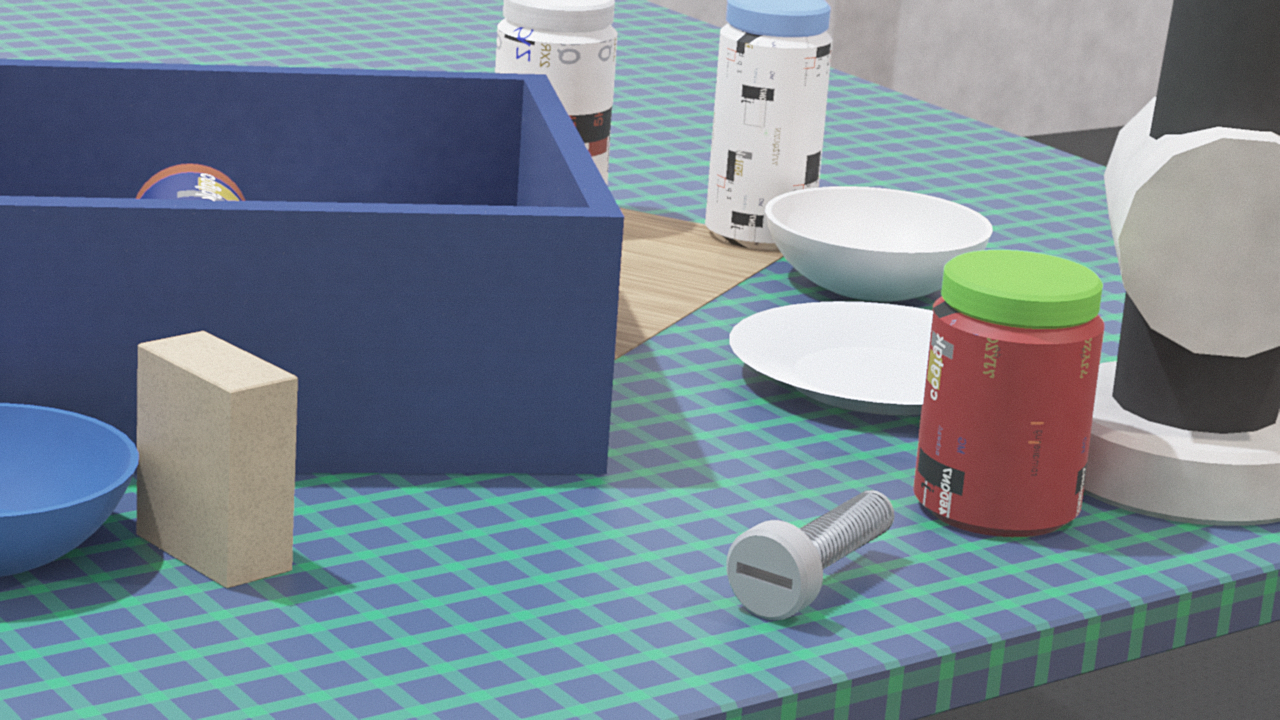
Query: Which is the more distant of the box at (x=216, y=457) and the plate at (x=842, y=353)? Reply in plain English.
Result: Comparing how far the box at (x=216, y=457) and the plate at (x=842, y=353) are from the camera, the farther is the plate.
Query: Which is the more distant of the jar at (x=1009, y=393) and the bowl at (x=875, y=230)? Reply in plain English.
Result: Comparing how far the jar at (x=1009, y=393) and the bowl at (x=875, y=230) are from the camera, the farther is the bowl.
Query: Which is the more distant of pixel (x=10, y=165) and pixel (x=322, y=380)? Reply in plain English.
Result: Comparing how far pixel (x=10, y=165) and pixel (x=322, y=380) are from the camera, the farther is pixel (x=10, y=165).
